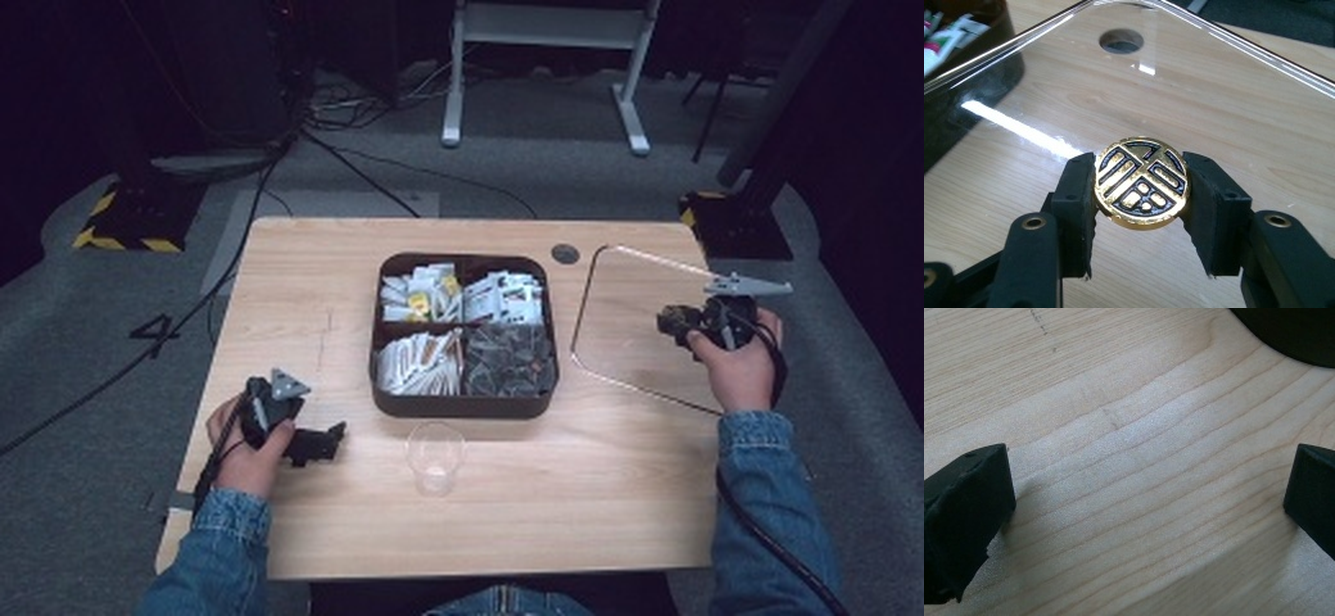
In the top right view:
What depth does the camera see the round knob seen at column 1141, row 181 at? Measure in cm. 8.9 cm
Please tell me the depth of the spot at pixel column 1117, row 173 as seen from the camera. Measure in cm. 9.1 cm
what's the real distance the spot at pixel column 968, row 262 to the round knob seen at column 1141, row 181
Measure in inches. 5.7 in
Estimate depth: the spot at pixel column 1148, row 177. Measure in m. 0.090 m
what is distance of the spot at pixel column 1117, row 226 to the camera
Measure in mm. 188 mm
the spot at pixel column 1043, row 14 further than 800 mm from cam Nope
